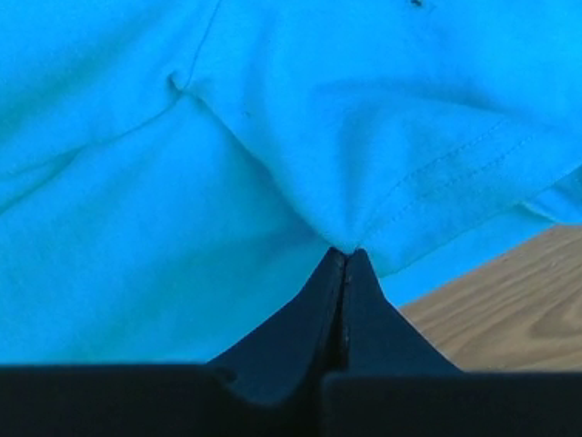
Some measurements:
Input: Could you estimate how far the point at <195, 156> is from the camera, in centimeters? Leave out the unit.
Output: 15.9
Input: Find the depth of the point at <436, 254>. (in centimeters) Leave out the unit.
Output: 17.5
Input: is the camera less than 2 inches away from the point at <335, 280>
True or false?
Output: false
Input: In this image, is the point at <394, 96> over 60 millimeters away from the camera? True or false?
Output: true
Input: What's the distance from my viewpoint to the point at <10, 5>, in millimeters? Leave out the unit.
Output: 132
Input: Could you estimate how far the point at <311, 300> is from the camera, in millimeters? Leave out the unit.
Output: 108
